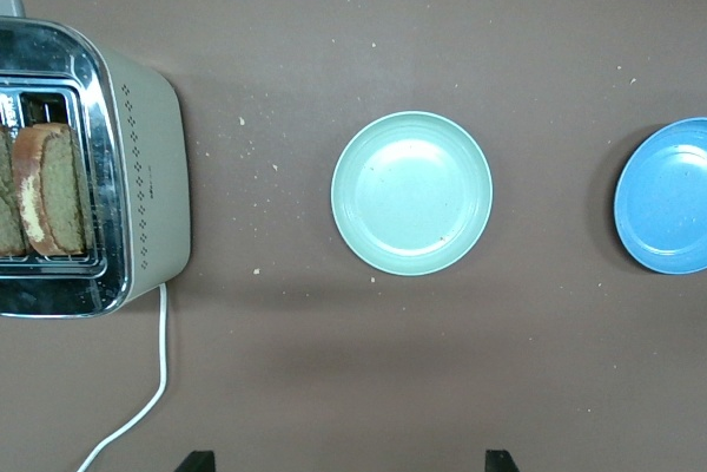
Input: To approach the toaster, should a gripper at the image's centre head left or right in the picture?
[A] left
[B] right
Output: [A]
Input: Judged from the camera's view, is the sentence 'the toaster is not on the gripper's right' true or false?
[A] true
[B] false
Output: [A]
